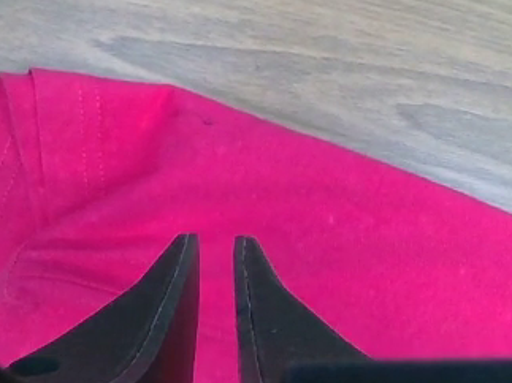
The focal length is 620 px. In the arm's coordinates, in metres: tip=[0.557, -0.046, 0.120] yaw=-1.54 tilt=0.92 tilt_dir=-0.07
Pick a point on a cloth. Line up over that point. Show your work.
Cloth: at (87, 171)
Where the gripper would land: (195, 229)
Error right in the picture ≈ -0.041 m
Error up in the picture ≈ 0.022 m
Picture right, in the arm's axes = (cos(yaw), sin(yaw)) = (cos(-1.54), sin(-1.54)) = (0.031, -1.000)
Picture up, in the arm's axes = (-sin(yaw), cos(yaw)) = (1.000, 0.031)
Move = error right × picture right + error up × picture up = -0.041 × (0.031, -1.000) + 0.022 × (1.000, 0.031) = (0.021, 0.042) m
New position = tip + move = (0.557, -0.046) + (0.021, 0.042) = (0.578, -0.004) m
Distance to move = √(0.021² + 0.042²) = 0.047 m
Lined up before moving (within 0.02 m)? 0.047 ≥ 0.02, so no
